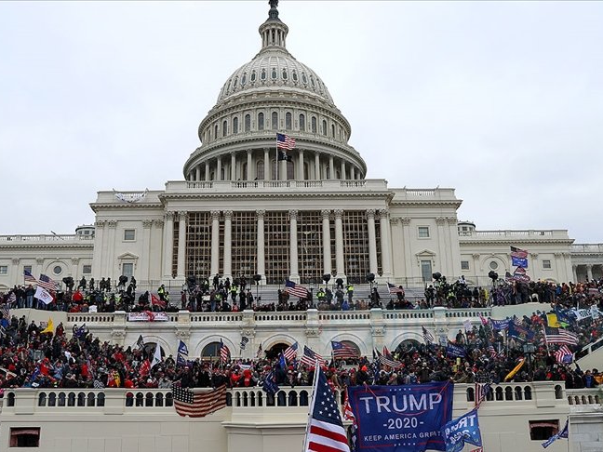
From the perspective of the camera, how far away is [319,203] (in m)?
65.5

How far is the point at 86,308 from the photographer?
39358 mm

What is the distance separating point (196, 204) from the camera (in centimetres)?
6521

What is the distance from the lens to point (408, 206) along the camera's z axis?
69.3 metres

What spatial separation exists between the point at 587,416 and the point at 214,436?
11740 mm

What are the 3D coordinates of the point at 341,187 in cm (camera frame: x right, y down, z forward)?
(398, -390, 6693)

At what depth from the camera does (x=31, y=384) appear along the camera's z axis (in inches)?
827

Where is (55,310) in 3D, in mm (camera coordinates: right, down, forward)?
(-14210, 4863, 37888)

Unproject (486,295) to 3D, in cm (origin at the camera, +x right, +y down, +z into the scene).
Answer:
(1116, 419, 4031)

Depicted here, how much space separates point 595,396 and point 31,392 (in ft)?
58.7

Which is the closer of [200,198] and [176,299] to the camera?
[176,299]

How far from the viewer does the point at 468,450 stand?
18350mm

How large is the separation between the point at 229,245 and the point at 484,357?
131ft

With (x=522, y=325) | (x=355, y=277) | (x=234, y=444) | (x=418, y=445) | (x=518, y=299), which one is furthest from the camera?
(x=355, y=277)

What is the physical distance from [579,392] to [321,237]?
144 feet

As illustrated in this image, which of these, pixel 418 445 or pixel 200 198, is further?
pixel 200 198

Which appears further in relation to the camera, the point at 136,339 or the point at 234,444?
the point at 136,339

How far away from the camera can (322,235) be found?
64.8 metres

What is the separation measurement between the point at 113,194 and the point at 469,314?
44.1m

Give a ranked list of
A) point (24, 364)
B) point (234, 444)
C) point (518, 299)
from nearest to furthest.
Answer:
1. point (234, 444)
2. point (24, 364)
3. point (518, 299)

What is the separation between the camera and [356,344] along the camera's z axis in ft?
119

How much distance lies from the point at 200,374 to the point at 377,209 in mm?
46446

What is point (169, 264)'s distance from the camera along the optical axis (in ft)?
207
